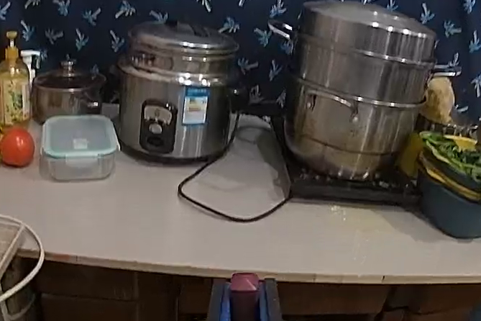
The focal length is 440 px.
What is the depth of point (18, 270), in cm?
70.7
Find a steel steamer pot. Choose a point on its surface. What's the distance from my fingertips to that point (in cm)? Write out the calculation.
Where the fingertips would meet: at (243, 290), depth ~ 13.1 cm
Steel steamer pot: at (364, 60), depth ~ 73.7 cm
Ahead = object depth - fingertip depth = 73.7 - 13.1 = 60.6 cm
Right of the fingertips ~ 21.1 cm
Down from the fingertips ~ -23.5 cm
Total distance = sqrt(ahead**2 + right**2 + down**2) = sqrt(60.6**2 + 21.1**2 + (-23.5)**2) = 68.3 cm
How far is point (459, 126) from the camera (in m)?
0.97
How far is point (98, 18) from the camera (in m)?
1.03
